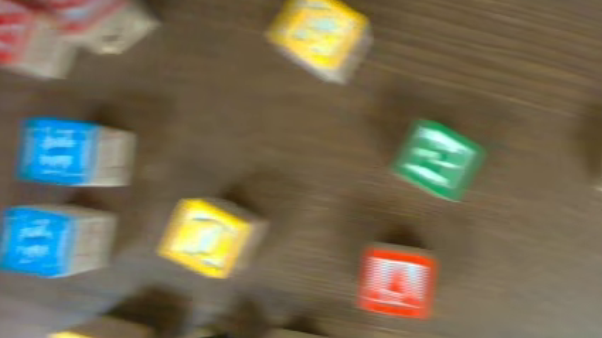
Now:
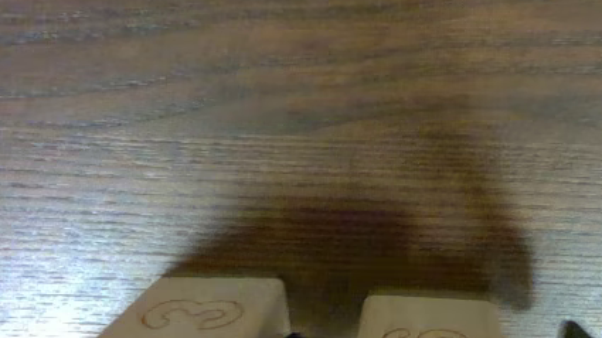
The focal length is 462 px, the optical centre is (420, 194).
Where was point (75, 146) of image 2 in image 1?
out of view
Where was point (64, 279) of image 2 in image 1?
out of view
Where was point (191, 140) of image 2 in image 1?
out of view
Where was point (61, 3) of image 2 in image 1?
out of view
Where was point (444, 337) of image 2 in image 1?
out of view
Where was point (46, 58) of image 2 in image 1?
out of view
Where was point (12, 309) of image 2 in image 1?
out of view
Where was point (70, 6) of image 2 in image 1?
out of view
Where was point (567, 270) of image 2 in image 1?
out of view
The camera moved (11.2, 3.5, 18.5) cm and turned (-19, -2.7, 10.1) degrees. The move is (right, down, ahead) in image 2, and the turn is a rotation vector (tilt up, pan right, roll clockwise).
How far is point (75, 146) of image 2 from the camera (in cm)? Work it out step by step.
Match in image 1: out of view, so can't triangulate
Estimated depth ~ 9.3 cm
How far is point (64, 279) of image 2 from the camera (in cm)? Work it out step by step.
Match in image 1: out of view, so can't triangulate
Estimated depth ~ 10.3 cm
